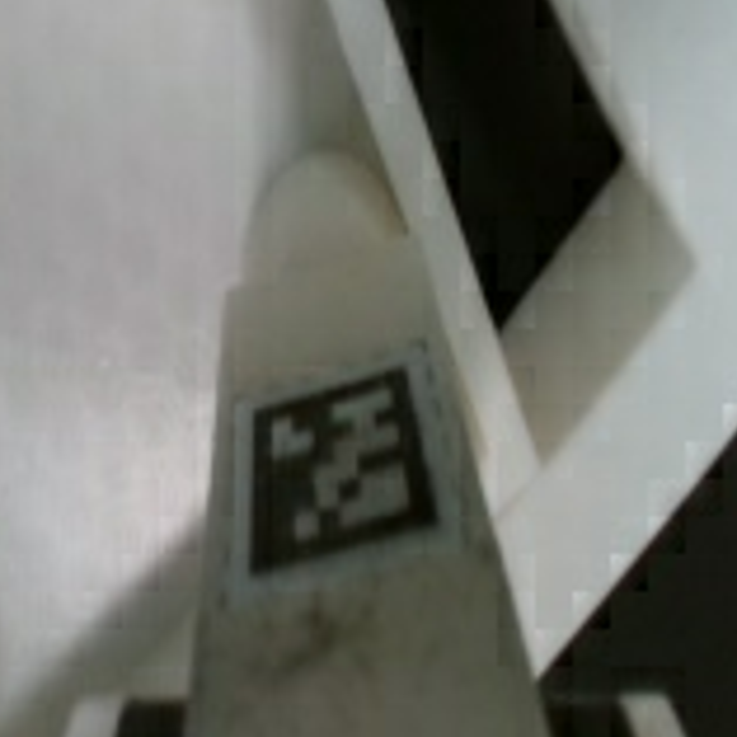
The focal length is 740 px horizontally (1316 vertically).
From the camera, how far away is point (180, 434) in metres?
0.148

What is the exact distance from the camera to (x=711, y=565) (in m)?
0.171

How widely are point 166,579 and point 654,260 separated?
10.2 cm

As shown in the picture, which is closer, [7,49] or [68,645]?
[7,49]

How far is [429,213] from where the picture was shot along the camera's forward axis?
0.374ft

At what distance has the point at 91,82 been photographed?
129mm

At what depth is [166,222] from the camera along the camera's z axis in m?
0.137

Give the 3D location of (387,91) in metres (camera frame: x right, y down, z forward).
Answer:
(0.003, -0.023, 0.109)

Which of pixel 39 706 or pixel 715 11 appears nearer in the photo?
pixel 715 11

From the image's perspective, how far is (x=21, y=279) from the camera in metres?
0.137

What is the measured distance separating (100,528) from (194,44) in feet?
0.202

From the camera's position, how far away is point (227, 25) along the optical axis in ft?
0.422

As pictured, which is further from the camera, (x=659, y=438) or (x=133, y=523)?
(x=133, y=523)

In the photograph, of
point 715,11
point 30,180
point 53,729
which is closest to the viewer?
point 715,11

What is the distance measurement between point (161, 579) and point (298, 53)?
7.0 centimetres

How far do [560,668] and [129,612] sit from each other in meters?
0.098

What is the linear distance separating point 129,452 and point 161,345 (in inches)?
0.62

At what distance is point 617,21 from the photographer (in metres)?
0.111

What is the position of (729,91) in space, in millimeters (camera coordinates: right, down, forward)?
(54, -23, 115)

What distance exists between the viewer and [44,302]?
0.138 metres

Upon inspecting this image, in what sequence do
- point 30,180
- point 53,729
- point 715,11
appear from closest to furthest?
point 715,11
point 30,180
point 53,729

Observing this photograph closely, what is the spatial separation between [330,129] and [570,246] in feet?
0.154

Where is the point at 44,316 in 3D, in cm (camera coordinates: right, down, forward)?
(-6.2, -0.6, 13.9)
